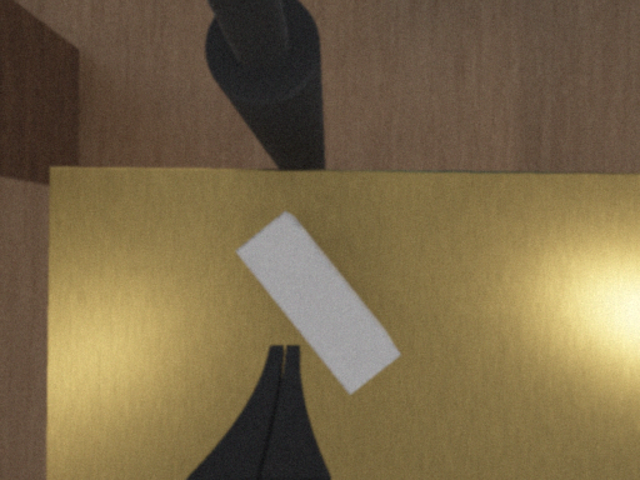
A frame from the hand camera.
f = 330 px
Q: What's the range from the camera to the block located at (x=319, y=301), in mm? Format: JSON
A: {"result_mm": 209}
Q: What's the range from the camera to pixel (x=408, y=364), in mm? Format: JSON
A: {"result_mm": 268}
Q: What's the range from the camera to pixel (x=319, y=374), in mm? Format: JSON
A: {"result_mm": 270}
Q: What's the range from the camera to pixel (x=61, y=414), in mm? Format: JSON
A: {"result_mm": 276}
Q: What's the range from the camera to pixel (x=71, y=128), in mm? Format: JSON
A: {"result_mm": 1132}
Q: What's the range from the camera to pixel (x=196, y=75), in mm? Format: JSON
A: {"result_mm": 1153}
